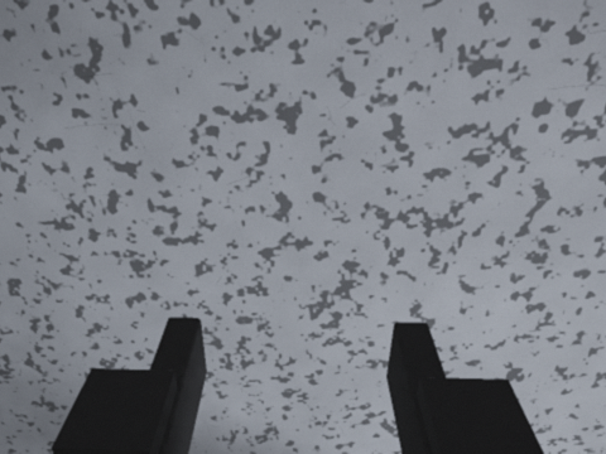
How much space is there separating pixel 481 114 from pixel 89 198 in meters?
0.177

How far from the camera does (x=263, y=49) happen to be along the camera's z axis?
0.615 ft

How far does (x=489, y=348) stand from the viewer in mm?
266

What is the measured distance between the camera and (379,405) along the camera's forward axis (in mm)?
289

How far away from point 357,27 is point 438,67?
0.118ft

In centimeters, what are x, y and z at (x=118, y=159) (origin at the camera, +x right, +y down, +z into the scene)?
(-8.3, -3.0, 20.9)

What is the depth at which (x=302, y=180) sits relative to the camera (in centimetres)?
21.6

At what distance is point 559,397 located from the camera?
0.936 ft

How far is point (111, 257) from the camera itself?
23.5cm

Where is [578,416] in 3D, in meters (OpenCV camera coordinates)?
(0.162, 0.112, 0.293)

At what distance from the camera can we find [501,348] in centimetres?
26.6

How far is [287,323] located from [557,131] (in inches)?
6.10

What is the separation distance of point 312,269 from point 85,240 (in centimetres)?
11.3

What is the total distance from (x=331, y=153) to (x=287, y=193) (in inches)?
1.08

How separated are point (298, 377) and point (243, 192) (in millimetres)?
121

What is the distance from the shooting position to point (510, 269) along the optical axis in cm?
24.0

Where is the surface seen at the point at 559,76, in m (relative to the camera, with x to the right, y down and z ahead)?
(0.101, -0.059, 0.195)

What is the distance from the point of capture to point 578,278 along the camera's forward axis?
0.243 m
